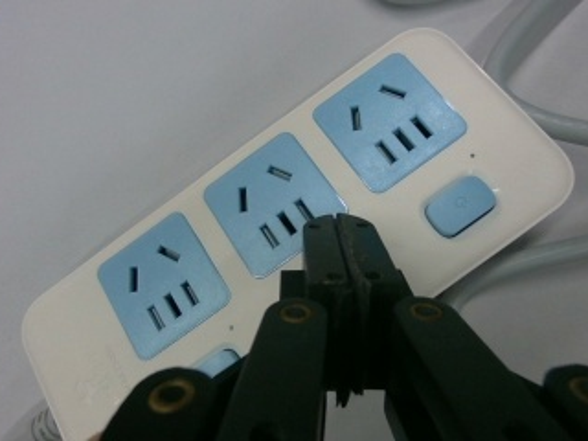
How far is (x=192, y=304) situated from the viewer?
0.119m

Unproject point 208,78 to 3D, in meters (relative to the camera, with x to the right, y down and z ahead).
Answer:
(-0.037, -0.061, 0.172)

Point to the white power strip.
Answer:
(300, 221)

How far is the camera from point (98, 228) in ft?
0.544

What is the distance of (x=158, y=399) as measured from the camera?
5.6 cm

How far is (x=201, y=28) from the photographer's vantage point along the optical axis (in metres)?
0.179

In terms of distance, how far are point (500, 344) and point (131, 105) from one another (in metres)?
0.173

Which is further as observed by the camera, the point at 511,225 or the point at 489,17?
the point at 489,17

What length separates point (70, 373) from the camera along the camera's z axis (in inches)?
4.81

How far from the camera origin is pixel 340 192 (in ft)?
0.386

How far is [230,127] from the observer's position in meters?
0.164

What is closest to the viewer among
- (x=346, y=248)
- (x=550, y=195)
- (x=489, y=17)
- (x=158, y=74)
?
(x=346, y=248)

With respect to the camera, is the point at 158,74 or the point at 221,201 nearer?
the point at 221,201

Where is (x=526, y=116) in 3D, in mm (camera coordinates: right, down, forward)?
(68, -30, 114)

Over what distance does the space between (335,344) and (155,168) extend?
12.0cm

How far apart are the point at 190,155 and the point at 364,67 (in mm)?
79

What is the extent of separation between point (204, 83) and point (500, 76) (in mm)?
117

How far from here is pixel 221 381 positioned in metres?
0.064
